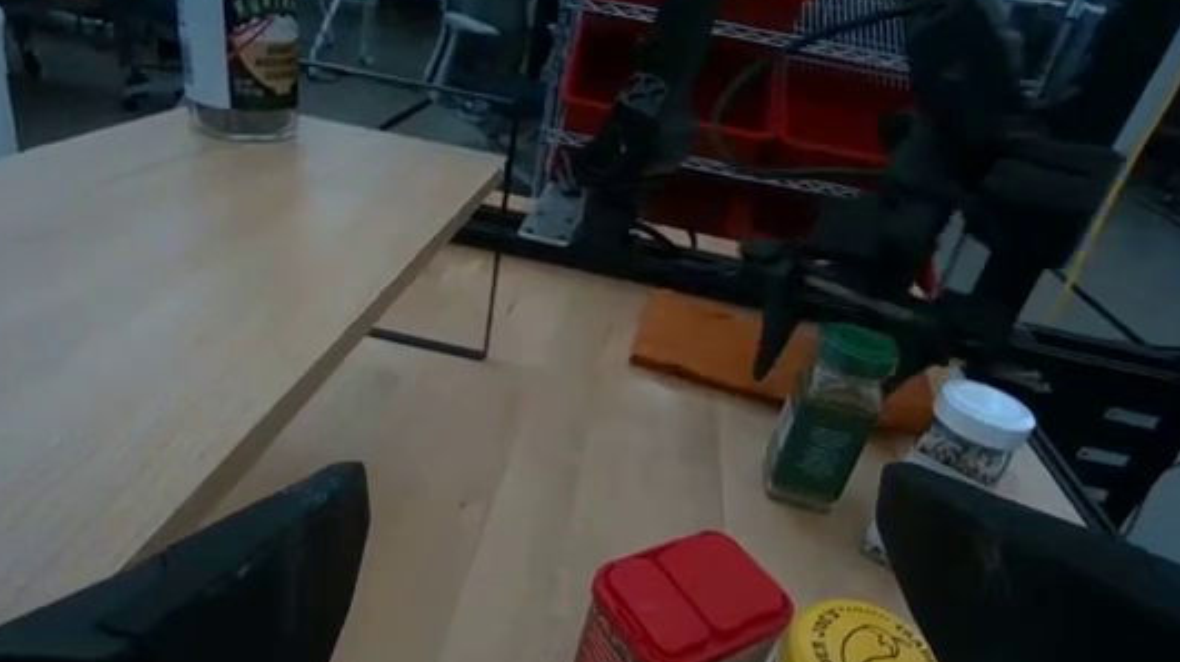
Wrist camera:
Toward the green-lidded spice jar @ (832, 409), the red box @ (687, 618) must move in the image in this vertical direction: up.
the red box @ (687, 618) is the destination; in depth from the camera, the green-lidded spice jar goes closer
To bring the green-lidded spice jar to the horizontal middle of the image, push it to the left.
